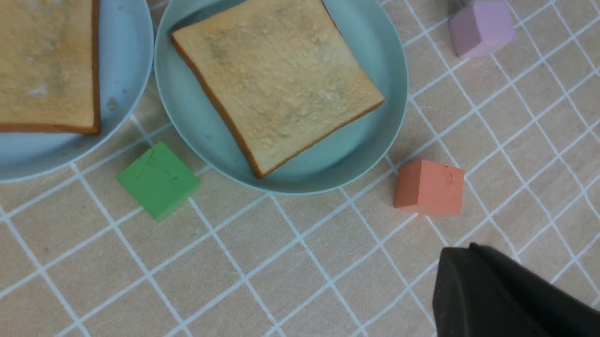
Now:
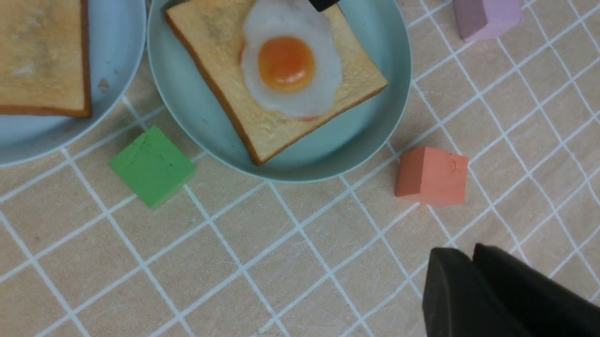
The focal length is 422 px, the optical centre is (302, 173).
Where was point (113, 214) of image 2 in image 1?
[119, 226]
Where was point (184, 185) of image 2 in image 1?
[189, 198]
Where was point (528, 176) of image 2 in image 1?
[525, 187]
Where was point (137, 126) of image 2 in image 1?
[143, 142]
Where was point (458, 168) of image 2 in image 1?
[454, 179]
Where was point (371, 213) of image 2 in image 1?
[370, 224]
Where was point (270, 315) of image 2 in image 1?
[271, 323]
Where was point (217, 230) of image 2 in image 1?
[220, 241]
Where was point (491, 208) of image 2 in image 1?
[489, 219]
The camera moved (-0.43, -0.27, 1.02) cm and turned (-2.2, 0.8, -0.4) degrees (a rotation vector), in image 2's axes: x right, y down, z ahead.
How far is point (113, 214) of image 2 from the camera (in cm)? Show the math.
In image 1: (119, 226)
Lens distortion: small
With the camera's turn undone = (119, 226) rotated by (2.2, -0.8, 0.4) degrees = (112, 209)
Parallax in y = 209 − 214 = -5 px, too small to triangulate
Estimated depth ≈ 26.8 cm
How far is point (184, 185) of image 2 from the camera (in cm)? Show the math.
In image 1: (189, 198)
Lens distortion: small
With the camera's turn undone = (189, 198) rotated by (2.2, -0.8, 0.4) degrees = (183, 181)
Parallax in y = 181 − 185 = -4 px, too small to triangulate
Estimated depth ≈ 28.2 cm
